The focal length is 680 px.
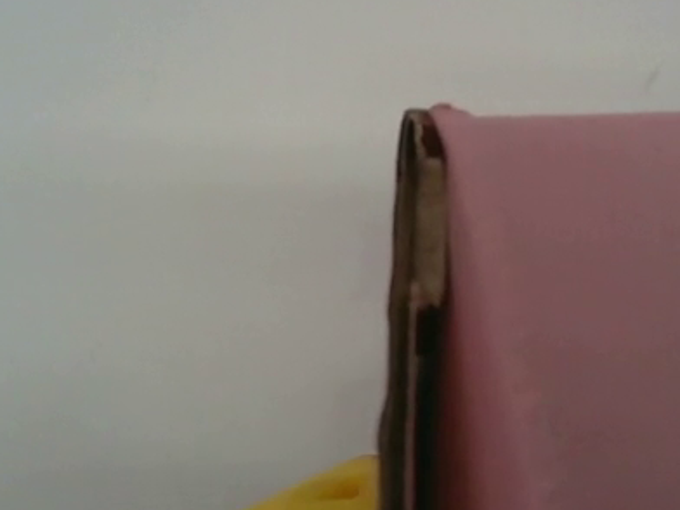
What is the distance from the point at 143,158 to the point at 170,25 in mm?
71

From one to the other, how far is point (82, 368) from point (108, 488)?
3.2cm

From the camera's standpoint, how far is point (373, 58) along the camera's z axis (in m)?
0.247

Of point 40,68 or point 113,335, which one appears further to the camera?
point 40,68

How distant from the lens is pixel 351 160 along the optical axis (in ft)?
0.710

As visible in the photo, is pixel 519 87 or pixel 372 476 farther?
pixel 519 87

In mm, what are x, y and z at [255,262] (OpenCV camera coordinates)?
(-23, 2, 194)

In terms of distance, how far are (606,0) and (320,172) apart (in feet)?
0.489

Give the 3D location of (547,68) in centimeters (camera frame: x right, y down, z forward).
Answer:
(7.6, -6.8, 24.1)

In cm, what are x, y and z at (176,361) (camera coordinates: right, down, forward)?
(-4.1, 2.7, 17.6)

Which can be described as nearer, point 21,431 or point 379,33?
point 21,431

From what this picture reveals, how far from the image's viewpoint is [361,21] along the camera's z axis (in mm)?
261

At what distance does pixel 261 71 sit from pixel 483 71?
0.079 meters

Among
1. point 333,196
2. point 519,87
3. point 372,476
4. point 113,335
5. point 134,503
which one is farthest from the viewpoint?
point 519,87

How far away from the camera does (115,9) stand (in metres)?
0.269

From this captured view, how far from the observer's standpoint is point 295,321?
18.2cm

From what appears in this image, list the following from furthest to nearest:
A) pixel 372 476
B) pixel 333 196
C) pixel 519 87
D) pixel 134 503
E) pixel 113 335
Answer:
pixel 519 87 → pixel 333 196 → pixel 113 335 → pixel 134 503 → pixel 372 476

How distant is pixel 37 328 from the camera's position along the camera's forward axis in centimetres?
18.4

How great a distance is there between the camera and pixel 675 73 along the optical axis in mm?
238

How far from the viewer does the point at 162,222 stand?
20.4 centimetres

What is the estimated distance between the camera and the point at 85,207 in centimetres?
20.9

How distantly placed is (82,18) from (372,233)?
152mm

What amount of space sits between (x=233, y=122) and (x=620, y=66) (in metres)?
0.142
